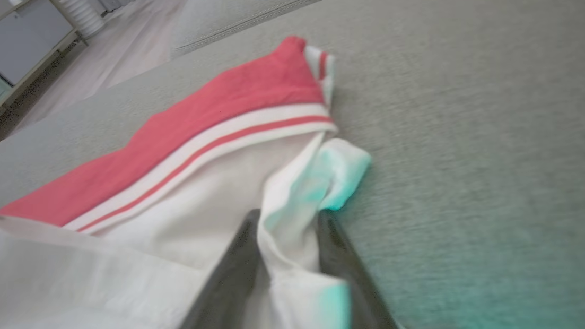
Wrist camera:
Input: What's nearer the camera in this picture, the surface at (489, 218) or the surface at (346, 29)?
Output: surface at (489, 218)
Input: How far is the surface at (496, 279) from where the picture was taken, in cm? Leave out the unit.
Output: 7.0
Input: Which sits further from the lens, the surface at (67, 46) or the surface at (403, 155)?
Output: surface at (67, 46)
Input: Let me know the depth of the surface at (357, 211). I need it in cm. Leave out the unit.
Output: 9.6
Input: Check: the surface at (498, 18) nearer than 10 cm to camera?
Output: No
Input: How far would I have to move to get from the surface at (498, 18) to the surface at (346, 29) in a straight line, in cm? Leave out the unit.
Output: 8.5
